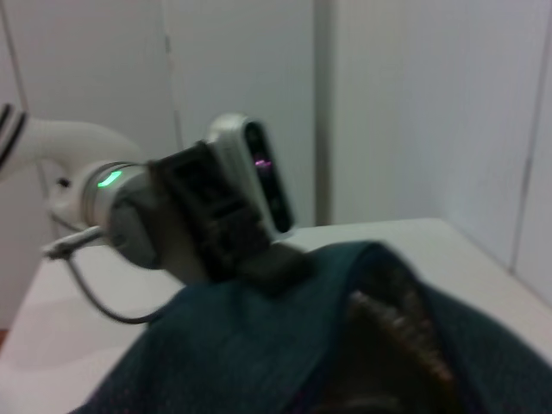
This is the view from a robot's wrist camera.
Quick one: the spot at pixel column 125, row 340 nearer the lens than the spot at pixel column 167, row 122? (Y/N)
Y
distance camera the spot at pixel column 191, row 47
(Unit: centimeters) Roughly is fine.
around 138 centimeters
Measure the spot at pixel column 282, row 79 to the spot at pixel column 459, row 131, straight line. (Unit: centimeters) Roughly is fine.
around 75 centimeters
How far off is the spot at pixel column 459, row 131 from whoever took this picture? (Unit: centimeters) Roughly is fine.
around 72 centimeters
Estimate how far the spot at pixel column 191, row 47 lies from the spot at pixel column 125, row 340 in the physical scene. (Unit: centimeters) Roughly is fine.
around 100 centimeters
